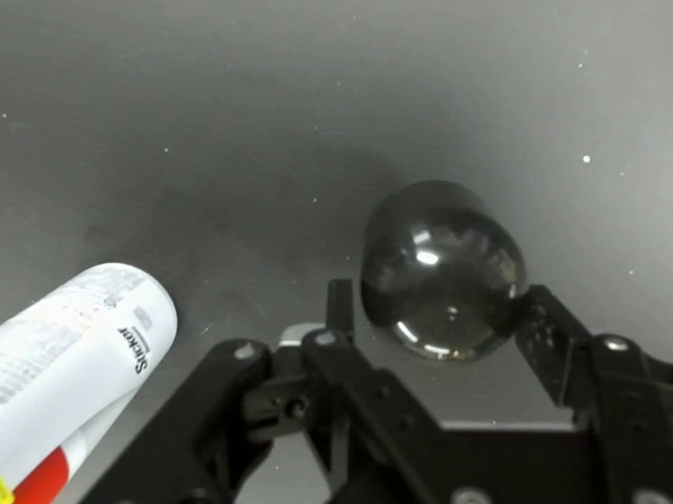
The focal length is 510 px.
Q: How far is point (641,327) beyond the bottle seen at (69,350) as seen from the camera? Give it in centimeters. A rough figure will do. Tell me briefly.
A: My estimate is 6 cm.
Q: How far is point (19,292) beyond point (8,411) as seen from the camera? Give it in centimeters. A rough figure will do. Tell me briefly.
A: My estimate is 10 cm.
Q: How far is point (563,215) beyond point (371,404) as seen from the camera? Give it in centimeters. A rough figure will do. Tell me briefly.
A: My estimate is 12 cm.
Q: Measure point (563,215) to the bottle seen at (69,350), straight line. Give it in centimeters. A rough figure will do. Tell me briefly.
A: It's about 19 cm.
